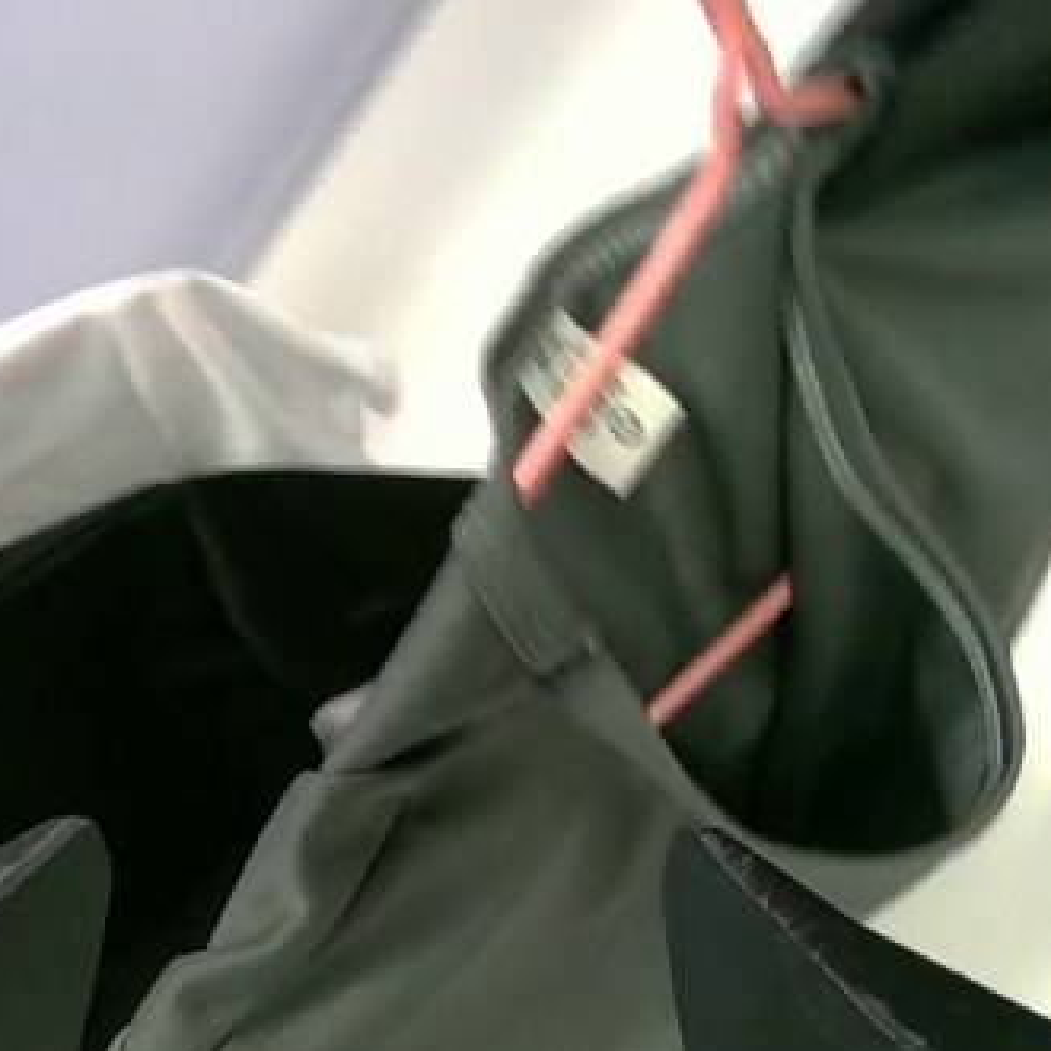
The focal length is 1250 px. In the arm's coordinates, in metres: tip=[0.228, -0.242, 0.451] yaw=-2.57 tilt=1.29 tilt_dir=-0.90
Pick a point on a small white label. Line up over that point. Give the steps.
Small white label: pixel (638, 415)
Where the gripper would land: (618, 1011)
Error right in the picture: about 0.027 m
Error up in the picture: about 0.091 m
Picture right, in the arm's axes = (cos(yaw), sin(yaw)) = (cos(-2.57), sin(-2.57)) = (-0.841, -0.541)
Picture up, in the arm's axes = (-sin(yaw), cos(yaw)) = (0.541, -0.841)
Move = error right * picture right + error up * picture up = 0.027 * (-0.841, -0.541) + 0.091 * (0.541, -0.841) = (0.027, -0.091) m
Goal = tip + move = (0.228, -0.242) + (0.027, -0.091) = (0.255, -0.333) m
Distance to move = sqrt(0.027^2 + (-0.091)^2) = 0.095 m
Lined up before moving (within 0.02 m)? 0.095 >= 0.02, so no
